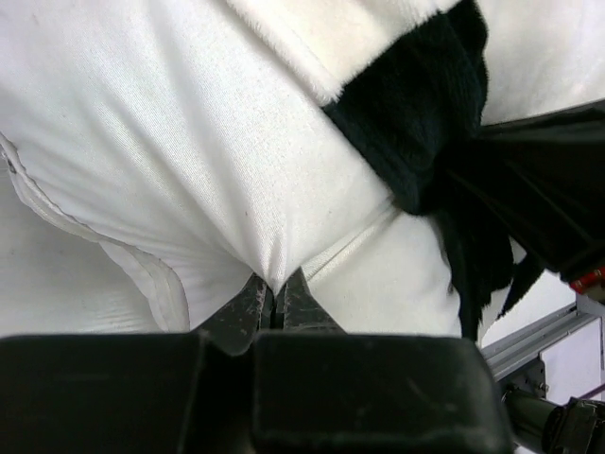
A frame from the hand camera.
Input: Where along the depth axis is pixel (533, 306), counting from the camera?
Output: 51.5cm.
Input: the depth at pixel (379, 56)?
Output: 16.9cm.
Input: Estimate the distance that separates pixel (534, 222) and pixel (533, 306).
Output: 43.4cm.
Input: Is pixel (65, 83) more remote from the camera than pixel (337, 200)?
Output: No.
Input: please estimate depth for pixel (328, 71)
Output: 15.7cm.
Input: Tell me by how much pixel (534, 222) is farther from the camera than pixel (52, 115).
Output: 3.1cm.
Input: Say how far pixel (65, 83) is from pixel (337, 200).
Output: 11.1cm.
